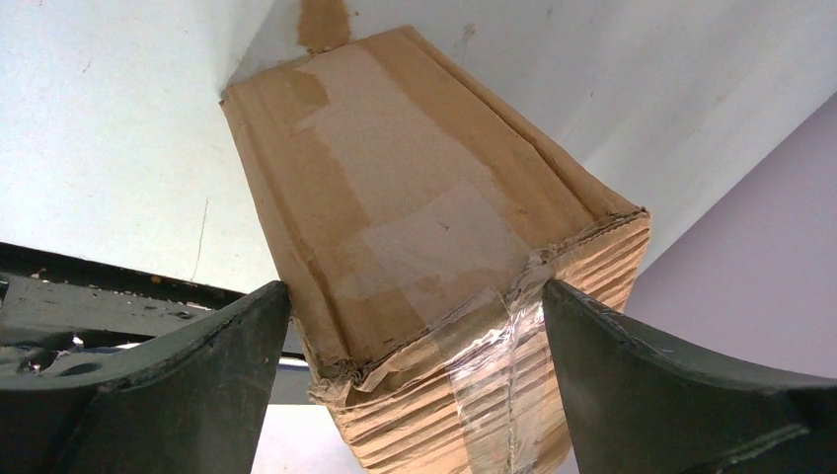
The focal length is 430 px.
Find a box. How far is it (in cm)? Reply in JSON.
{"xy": [428, 207], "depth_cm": 16.0}
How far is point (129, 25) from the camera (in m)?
0.205
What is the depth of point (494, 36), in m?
0.305
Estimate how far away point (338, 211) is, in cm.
16.2
